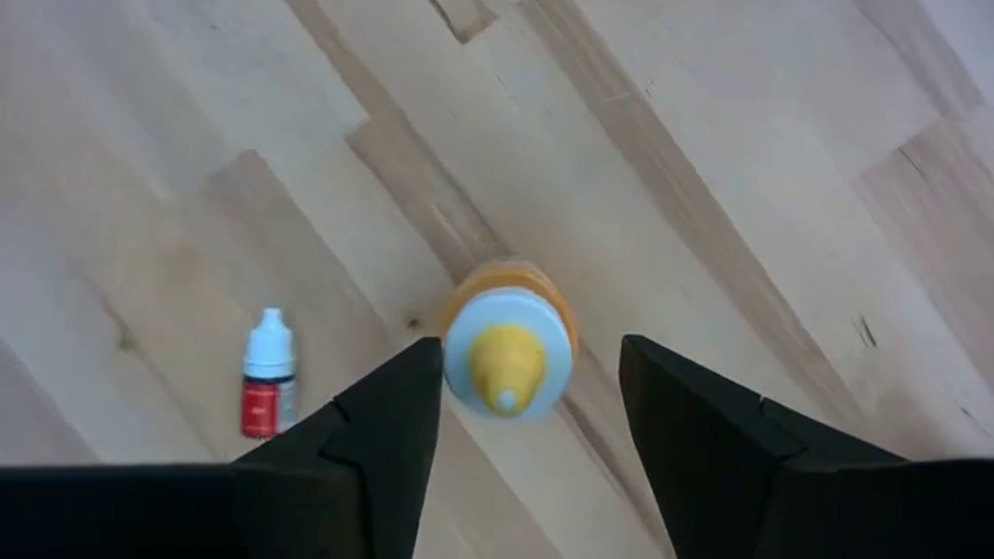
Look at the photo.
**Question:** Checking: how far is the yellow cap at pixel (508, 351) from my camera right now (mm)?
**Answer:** 96

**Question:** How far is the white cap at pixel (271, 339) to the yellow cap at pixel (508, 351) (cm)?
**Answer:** 12.8

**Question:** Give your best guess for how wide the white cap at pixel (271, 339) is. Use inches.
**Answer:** 0.6

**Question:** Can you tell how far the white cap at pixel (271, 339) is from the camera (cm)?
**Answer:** 19.0

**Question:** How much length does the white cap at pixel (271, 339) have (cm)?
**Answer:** 2.6

